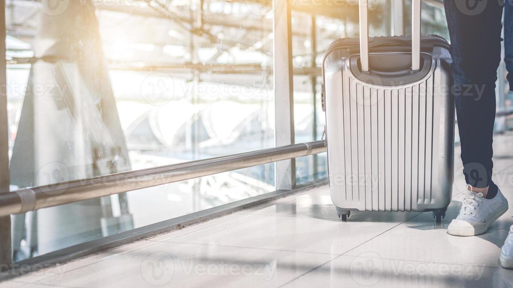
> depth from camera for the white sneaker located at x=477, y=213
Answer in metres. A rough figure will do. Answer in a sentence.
The white sneaker located at x=477, y=213 lies at roughly 2.5 meters from the camera.
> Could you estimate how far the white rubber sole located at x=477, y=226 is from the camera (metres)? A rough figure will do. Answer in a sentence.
The z-distance from the camera to the white rubber sole located at x=477, y=226 is 2.5 meters.
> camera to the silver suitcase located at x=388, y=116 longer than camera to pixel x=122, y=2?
nope
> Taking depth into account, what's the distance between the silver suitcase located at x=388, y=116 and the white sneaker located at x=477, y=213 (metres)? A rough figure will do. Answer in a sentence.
A string stretched from the silver suitcase located at x=388, y=116 to the white sneaker located at x=477, y=213 would measure 0.4 meters.
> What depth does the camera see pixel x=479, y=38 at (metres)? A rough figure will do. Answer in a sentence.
From the viewpoint of this photo, pixel x=479, y=38 is 2.5 meters away.
